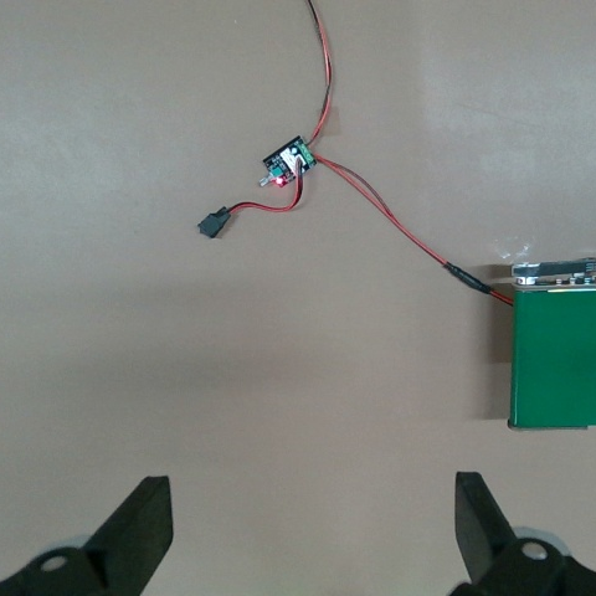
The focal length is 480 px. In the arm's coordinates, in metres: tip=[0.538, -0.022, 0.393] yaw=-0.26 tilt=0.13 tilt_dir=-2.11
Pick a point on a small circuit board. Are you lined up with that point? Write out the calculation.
Small circuit board: at (283, 164)
Where the gripper would land: (350, 282)
Error right in the image ≈ -0.070 m
Error up in the image ≈ 0.131 m
Image right, in the arm's axes = (cos(yaw), sin(yaw)) = (cos(-0.26), sin(-0.26)) = (0.966, -0.257)
Image up, in the arm's axes = (-sin(yaw), cos(yaw)) = (0.257, 0.966)
Move = error right × image right + error up × image up = -0.070 × (0.966, -0.257) + 0.131 × (0.257, 0.966) = (-0.034, 0.145) m
Goal = tip + move = (0.538, -0.022) + (-0.034, 0.145) = (0.504, 0.123) m
Distance to move = √((-0.034)² + 0.145²) = 0.149 m
Lined up (within 0.02 m)? 0.149 ≥ 0.02, so no
